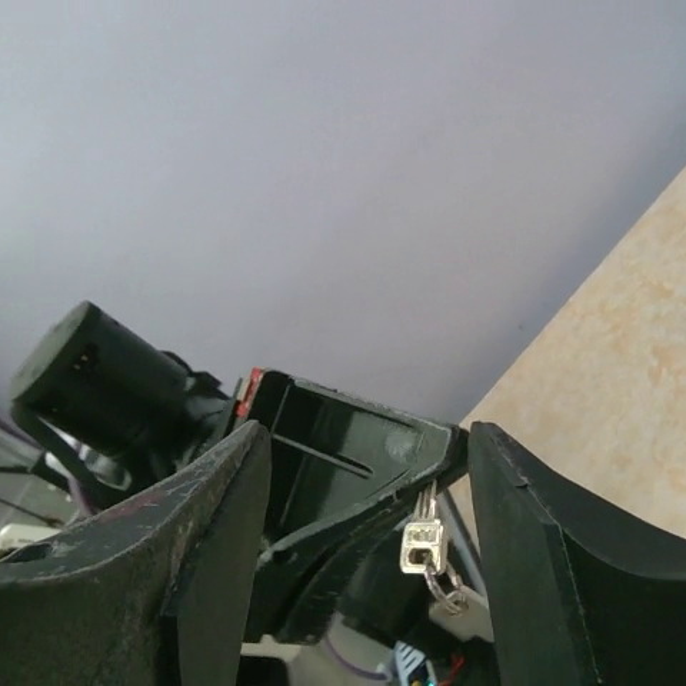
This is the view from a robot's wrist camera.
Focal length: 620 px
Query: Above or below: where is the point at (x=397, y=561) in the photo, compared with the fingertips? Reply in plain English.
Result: In the photo, the point at (x=397, y=561) is below the fingertips.
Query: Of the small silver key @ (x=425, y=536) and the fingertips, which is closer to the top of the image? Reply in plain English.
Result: The fingertips are nearer the top of the image than the small silver key @ (x=425, y=536).
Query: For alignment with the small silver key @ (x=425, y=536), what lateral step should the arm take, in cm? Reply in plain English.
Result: Maybe 1.5 centimeters to the right.
